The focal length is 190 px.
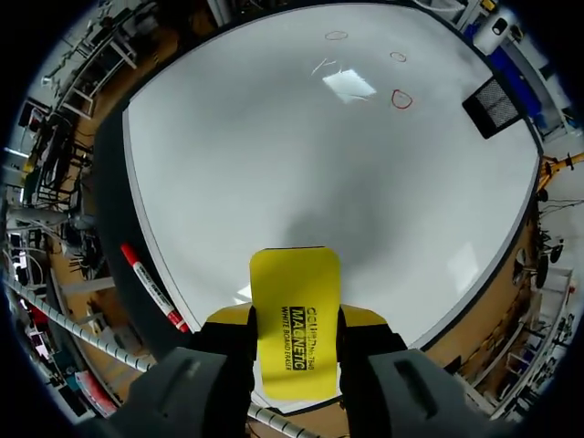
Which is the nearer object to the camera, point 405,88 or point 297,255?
point 297,255

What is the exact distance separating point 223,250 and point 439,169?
0.257m

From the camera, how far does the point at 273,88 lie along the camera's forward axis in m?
0.190

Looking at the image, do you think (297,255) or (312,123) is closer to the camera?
(297,255)

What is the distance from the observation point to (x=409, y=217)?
0.173 m

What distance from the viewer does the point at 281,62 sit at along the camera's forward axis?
193mm

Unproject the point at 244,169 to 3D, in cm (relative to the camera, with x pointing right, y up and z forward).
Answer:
(-5.3, 5.5, 18.4)

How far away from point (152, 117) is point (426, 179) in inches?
15.10

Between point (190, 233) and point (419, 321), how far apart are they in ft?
0.897

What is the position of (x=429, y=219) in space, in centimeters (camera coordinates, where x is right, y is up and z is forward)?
(14.2, 0.4, 17.1)

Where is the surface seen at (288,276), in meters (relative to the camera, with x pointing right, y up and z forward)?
(-0.004, -0.027, 0.093)

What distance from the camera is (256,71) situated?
0.194 metres

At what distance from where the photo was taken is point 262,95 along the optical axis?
0.623ft

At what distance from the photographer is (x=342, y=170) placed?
17.9 cm

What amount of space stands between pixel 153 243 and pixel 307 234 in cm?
18.4

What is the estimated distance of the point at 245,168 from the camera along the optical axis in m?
0.184

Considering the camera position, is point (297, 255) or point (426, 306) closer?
point (297, 255)

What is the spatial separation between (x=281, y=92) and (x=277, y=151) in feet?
0.272

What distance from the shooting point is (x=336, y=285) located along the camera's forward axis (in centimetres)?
9.3

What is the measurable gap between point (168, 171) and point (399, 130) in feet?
0.909

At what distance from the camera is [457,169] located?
17.2 centimetres
